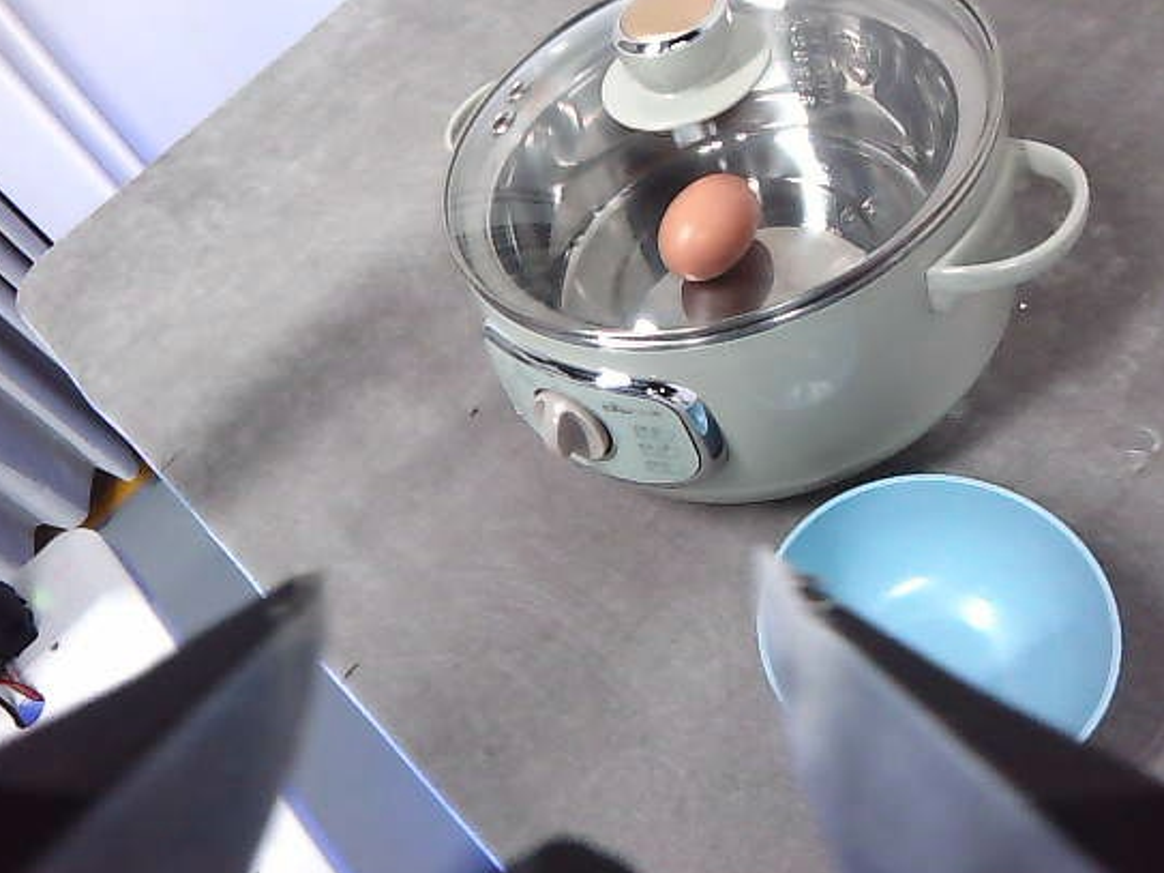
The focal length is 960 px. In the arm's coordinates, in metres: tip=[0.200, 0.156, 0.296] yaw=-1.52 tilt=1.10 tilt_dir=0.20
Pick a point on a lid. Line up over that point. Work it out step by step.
Lid: pixel (674, 35)
Where the gripper would land: below the picture
Error right in the picture ≈ 0.025 m
Error up in the picture ≈ 0.281 m
Picture right, in the arm's axes = (cos(yaw), sin(yaw)) = (cos(-1.52), sin(-1.52)) = (0.051, -0.999)
Picture up, in the arm's axes = (-sin(yaw), cos(yaw)) = (0.999, 0.051)
Move = error right * picture right + error up * picture up = 0.025 * (0.051, -0.999) + 0.281 * (0.999, 0.051) = (0.282, -0.011) m
Target = tip + move = (0.200, 0.156) + (0.282, -0.011) = (0.482, 0.145) m
Length of the move = sqrt(0.282^2 + (-0.011)^2) = 0.282 m
Lined up before moving (within 0.02 m)? 0.282 >= 0.02, so no
